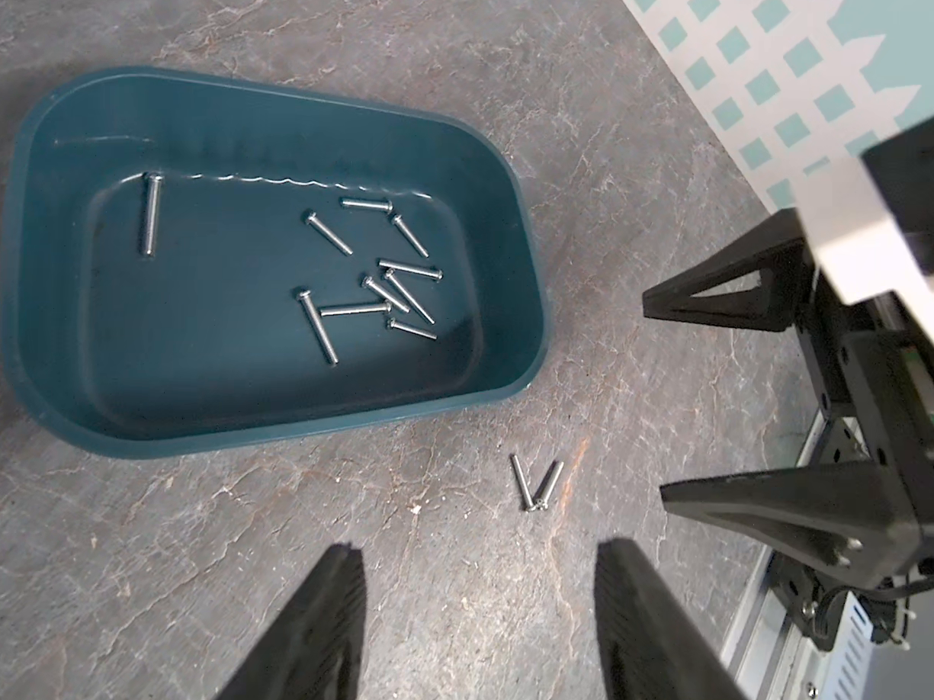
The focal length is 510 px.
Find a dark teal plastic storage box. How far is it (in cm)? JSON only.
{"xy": [163, 357], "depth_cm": 25.0}
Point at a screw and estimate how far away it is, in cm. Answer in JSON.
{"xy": [310, 216], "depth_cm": 30.7}
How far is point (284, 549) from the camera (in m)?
0.249
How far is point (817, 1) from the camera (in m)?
0.542
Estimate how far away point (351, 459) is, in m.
0.279
